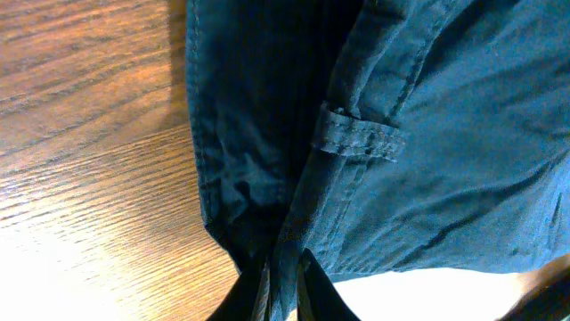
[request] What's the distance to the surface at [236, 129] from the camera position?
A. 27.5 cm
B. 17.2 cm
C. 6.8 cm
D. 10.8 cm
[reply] D
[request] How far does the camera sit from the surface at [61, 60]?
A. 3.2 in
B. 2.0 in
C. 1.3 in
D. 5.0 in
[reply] A
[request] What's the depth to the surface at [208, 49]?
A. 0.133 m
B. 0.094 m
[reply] B
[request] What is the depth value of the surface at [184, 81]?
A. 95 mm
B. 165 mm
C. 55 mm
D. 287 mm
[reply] A
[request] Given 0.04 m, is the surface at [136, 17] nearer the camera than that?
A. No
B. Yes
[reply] A
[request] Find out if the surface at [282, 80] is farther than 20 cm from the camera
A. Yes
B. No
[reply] B
